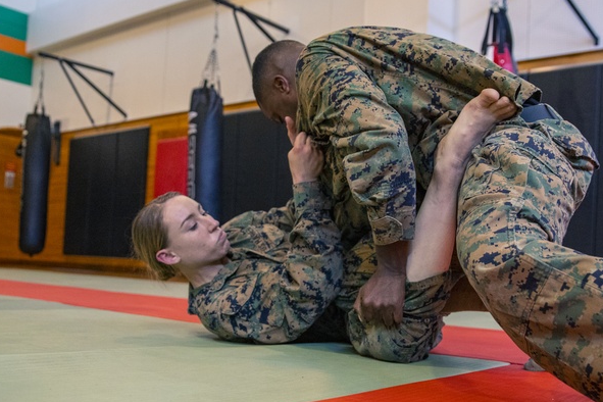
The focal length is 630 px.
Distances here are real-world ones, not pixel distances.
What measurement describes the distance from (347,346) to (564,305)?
3.89 ft

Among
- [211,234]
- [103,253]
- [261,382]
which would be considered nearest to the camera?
[261,382]

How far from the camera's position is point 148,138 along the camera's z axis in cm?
833

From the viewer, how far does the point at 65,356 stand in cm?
167

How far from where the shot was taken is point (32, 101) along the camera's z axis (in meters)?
10.6

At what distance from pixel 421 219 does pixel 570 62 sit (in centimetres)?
413

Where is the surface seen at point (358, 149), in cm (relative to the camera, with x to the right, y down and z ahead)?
(14, -12, 154)

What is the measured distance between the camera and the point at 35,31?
1039 centimetres

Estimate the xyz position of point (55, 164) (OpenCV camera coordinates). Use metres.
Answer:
(-3.72, -0.53, 9.64)

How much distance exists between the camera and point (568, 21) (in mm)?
5247

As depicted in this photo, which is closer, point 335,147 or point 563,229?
point 563,229

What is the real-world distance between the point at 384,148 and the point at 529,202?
0.38m

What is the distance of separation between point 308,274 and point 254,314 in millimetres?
276

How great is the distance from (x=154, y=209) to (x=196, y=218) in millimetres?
151

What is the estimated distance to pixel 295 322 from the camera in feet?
6.49

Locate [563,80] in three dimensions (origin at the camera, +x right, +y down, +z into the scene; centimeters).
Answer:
(203, -93, 500)

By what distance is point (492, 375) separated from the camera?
1713 millimetres

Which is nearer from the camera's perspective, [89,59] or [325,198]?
[325,198]

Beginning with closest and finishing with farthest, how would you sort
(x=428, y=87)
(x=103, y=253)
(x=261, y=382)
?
(x=261, y=382)
(x=428, y=87)
(x=103, y=253)

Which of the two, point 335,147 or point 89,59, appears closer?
point 335,147

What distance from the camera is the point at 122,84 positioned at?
902cm

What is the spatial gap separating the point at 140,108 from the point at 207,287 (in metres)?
7.07

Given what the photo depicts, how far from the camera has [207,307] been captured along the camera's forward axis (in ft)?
6.76
